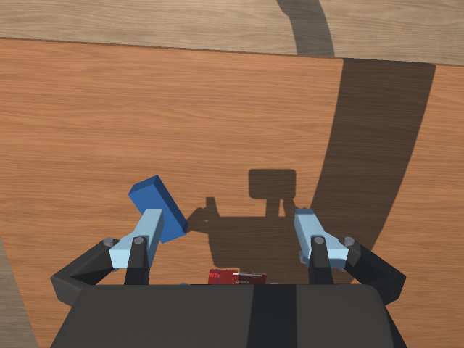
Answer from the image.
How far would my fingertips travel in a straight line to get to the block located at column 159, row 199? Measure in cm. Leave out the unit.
20.4
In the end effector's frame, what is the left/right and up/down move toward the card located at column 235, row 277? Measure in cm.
right 0.9 / down 24.2
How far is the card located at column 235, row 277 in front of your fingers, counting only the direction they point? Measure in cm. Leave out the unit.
18.5
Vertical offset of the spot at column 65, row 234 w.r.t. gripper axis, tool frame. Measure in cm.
down 16.1
